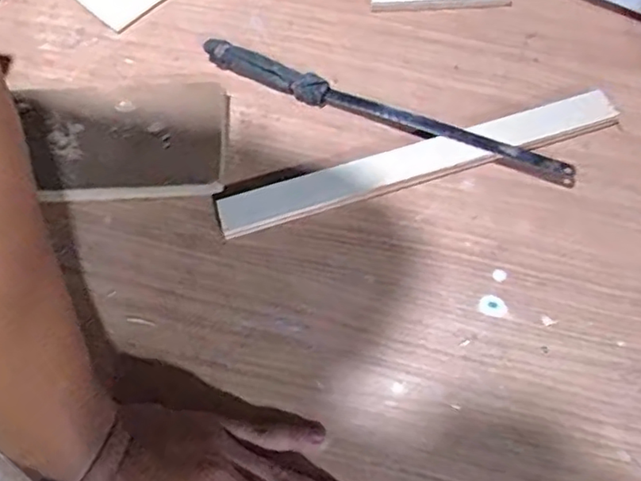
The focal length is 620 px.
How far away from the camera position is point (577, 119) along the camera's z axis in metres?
0.491

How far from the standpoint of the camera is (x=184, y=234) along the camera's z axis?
45.5 cm

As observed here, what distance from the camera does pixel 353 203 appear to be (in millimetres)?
462

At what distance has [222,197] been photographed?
458 millimetres

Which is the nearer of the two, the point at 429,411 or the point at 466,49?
the point at 429,411

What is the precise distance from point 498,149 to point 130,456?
33.0 cm

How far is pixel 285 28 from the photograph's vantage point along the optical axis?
0.534 m

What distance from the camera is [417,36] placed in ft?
1.717

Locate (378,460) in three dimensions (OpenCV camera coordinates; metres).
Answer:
(0.036, 0.137, 0.390)

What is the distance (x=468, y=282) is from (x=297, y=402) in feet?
0.479

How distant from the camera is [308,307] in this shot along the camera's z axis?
0.431 metres

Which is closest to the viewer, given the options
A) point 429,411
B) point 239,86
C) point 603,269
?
point 429,411

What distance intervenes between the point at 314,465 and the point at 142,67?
347 millimetres

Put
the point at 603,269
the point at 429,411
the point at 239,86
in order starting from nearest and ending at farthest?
the point at 429,411 → the point at 603,269 → the point at 239,86

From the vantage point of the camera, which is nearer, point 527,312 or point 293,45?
point 527,312

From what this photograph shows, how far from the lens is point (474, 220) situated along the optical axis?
0.459 m

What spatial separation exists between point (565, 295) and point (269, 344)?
0.208 metres

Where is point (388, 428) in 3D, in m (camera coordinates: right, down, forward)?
(0.043, 0.119, 0.397)

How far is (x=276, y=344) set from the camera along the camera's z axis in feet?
1.383

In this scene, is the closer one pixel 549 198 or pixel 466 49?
pixel 549 198

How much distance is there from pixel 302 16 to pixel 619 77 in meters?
0.272

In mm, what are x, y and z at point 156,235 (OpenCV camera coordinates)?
(-121, -4, 455)

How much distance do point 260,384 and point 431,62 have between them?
30.3cm
